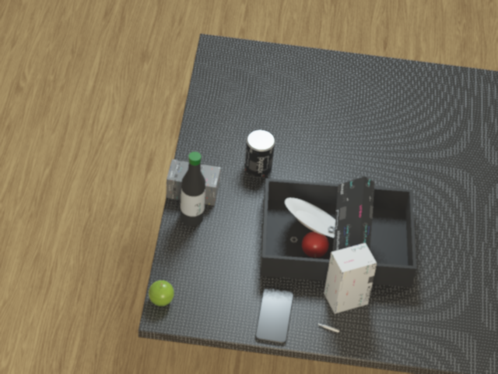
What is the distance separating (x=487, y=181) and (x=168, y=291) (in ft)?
3.128

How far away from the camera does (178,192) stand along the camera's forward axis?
137.12 inches

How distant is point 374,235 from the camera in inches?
136.38

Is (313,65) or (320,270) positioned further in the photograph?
(313,65)

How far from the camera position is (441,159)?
366.3 cm

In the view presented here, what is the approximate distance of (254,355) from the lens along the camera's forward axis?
4.281 metres

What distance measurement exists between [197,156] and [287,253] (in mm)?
348

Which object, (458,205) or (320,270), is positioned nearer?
(320,270)

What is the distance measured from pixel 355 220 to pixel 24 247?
157.5 cm

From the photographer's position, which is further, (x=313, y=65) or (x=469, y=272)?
(x=313, y=65)

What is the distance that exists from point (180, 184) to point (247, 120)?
0.354m

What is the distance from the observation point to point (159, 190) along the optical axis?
4.718m

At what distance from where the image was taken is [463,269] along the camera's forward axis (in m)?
3.411

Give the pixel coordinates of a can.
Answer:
(259, 153)

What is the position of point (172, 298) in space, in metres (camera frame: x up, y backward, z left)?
(-0.270, -3.259, 0.185)

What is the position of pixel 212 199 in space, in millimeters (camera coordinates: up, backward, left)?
(-33, -3483, 93)

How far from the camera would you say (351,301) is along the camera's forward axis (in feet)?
10.770

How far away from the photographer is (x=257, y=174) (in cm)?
356.3
